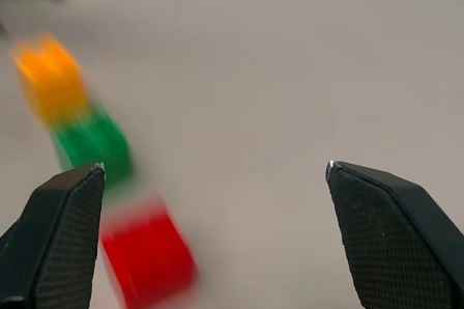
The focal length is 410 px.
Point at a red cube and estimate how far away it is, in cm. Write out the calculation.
Location: (148, 259)
Endpoints: (113, 274), (184, 242)
Size in pixels = sqrt((184 - 113)^2 + (274 - 242)^2) = 78 px
Physical size: about 3.0 cm
Distance from the camera = focal length * physical size / size in pixels = 410 * 3.0 / 78 = 15.8 cm
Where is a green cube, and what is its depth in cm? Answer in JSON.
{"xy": [93, 143], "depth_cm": 19.9}
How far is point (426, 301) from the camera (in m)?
0.064
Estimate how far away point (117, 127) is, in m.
0.233
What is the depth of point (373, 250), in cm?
8.0
